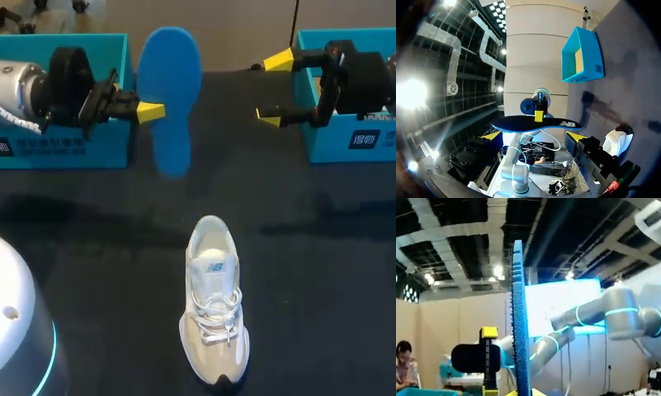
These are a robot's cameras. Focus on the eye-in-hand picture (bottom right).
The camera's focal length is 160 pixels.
whether the insole at pixel x=519, y=341 is farther from the viewer than the spot at x=632, y=262
=> no
I'm trying to figure out if the spot at x=586, y=237 or the spot at x=475, y=326 is closer to the camera. Which?
=> spot at x=475, y=326
Determine whether the spot at x=592, y=370 is located at a distance greater than 500 centimeters from the camera.
=> no
In terms of distance to the camera, which is greater: the spot at x=533, y=214 or the spot at x=573, y=281?
=> spot at x=533, y=214
